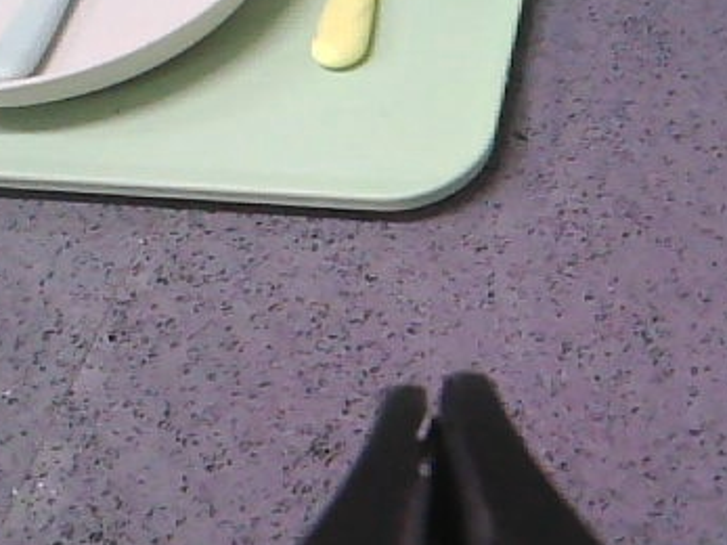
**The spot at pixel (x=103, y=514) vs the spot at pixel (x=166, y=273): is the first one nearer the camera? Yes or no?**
yes

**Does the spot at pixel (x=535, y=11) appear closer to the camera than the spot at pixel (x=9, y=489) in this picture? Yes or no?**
no

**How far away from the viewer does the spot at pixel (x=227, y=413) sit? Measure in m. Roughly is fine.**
0.31 metres

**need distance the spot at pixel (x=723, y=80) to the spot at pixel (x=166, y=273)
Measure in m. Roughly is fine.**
0.21 metres

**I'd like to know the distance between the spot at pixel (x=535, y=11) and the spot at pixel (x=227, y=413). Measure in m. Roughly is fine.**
0.20 metres

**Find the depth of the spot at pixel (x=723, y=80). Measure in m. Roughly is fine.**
0.36 metres

